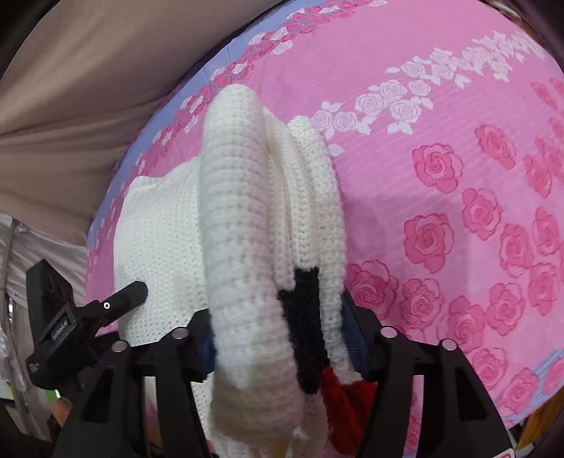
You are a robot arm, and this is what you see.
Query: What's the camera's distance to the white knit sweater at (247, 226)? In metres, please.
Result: 0.085 metres.
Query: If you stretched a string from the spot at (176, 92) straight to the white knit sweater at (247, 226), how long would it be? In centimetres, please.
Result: 61.4 centimetres.
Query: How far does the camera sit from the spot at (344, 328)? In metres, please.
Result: 0.096 metres.
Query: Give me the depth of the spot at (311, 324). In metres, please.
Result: 0.099 metres.
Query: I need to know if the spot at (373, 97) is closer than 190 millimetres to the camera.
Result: Yes.
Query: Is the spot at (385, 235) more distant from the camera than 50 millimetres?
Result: Yes.
